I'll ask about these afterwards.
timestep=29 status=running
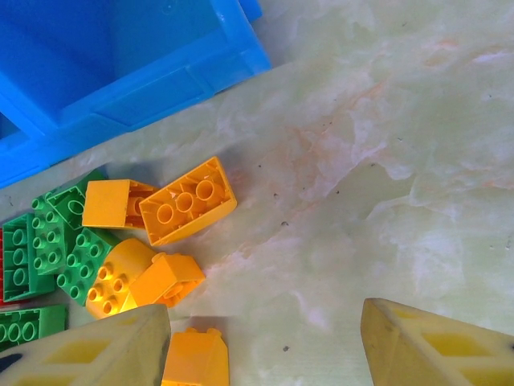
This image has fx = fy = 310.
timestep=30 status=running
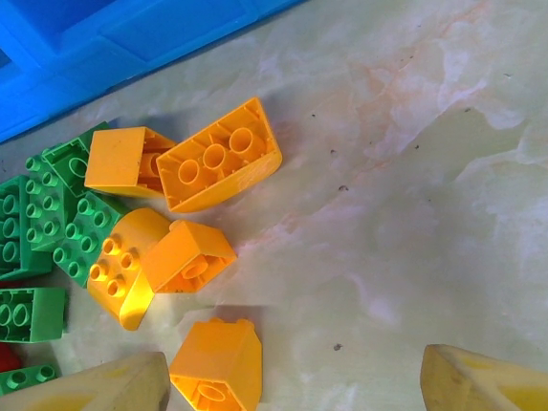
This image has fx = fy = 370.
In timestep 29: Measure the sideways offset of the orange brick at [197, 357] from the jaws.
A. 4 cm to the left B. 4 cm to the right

A. 4 cm to the left

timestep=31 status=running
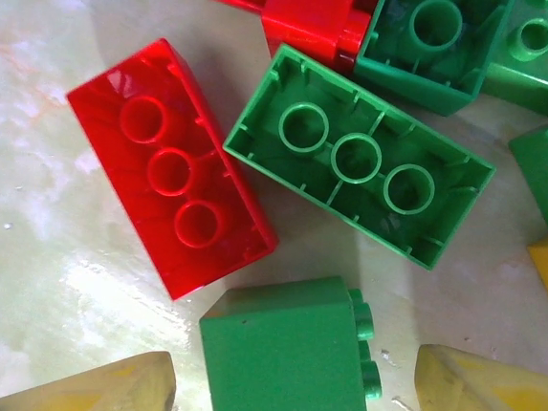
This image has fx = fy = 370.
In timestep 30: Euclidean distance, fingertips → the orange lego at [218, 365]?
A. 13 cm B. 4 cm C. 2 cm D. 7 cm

D. 7 cm

